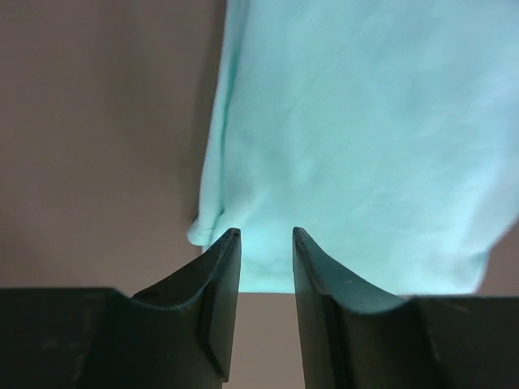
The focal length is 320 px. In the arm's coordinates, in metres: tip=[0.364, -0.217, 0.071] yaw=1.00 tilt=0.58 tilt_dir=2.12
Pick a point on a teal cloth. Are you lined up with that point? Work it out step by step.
Teal cloth: at (365, 125)
Where the gripper would land: (250, 210)
Gap right in the image ≈ 0.059 m
Gap up in the image ≈ 0.046 m
Image right, in the arm's axes = (cos(yaw), sin(yaw)) = (cos(1.00), sin(1.00)) = (0.540, 0.841)
Image up, in the arm's axes = (-sin(yaw), cos(yaw)) = (-0.841, 0.540)
Move = gap right · image right + gap up · image up = 0.059 · (0.540, 0.841) + 0.046 · (-0.841, 0.540) = (-0.007, 0.074) m
New position = tip + move = (0.364, -0.217) + (-0.007, 0.074) = (0.357, -0.143) m
Length of the move = √((-0.007)² + 0.074²) = 0.074 m
Lined up (within 0.02 m)? 0.074 ≥ 0.02, so no
